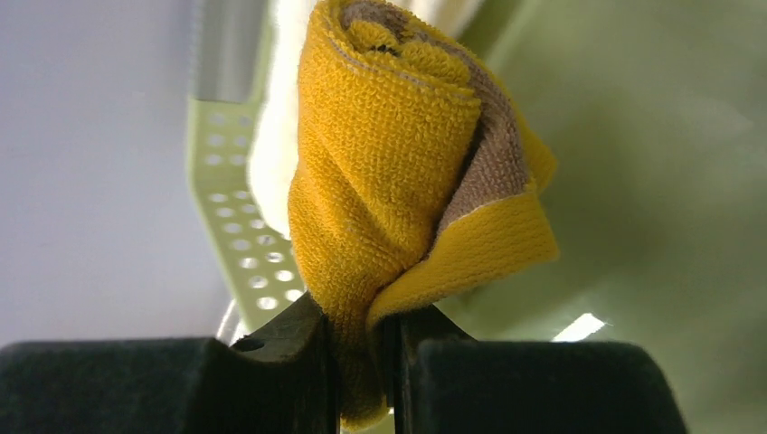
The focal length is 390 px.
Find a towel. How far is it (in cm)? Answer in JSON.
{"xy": [419, 221], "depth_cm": 8.8}
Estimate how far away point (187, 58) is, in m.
0.240
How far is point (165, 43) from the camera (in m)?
0.226
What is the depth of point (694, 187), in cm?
11.3
